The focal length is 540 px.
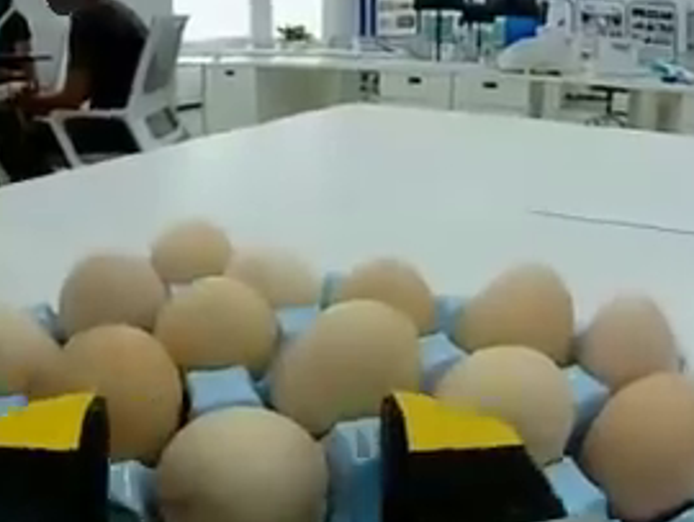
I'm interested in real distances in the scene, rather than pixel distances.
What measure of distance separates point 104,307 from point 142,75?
5.979 feet

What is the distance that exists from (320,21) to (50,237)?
219.69 inches

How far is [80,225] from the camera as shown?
0.38 meters

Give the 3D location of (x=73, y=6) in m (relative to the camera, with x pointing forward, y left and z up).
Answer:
(1.598, 0.965, 0.891)

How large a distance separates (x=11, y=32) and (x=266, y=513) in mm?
2538

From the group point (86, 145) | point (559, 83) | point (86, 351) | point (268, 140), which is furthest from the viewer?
point (559, 83)

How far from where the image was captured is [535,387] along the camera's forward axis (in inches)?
5.29

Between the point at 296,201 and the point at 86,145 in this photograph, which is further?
the point at 86,145

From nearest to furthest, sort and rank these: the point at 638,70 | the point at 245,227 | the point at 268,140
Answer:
the point at 245,227, the point at 268,140, the point at 638,70

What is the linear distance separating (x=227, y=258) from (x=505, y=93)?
2.58 metres

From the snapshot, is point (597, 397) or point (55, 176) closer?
point (597, 397)

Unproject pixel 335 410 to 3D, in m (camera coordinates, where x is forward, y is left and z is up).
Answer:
(0.145, 0.002, -0.041)

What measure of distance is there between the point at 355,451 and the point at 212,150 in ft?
1.91

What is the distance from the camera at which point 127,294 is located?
18.4 centimetres

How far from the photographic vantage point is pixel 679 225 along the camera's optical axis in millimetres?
416

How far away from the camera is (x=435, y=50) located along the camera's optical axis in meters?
5.35

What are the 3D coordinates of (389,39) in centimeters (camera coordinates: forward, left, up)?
(542.2, -50.6, 230.7)

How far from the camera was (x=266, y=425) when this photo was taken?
0.12 meters

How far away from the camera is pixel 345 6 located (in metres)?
5.36

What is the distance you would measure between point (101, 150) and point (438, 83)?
168.5 centimetres

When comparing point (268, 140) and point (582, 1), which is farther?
point (582, 1)

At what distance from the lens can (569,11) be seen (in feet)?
17.55

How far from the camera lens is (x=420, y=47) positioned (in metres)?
5.37
